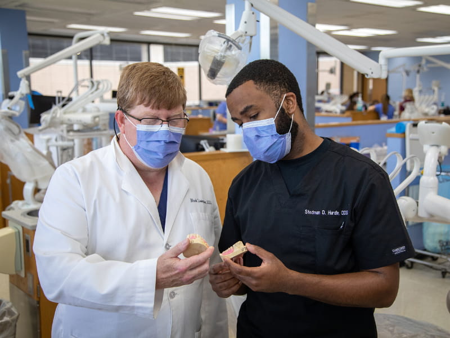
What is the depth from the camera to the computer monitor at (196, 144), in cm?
370.3
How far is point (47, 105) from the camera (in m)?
3.893
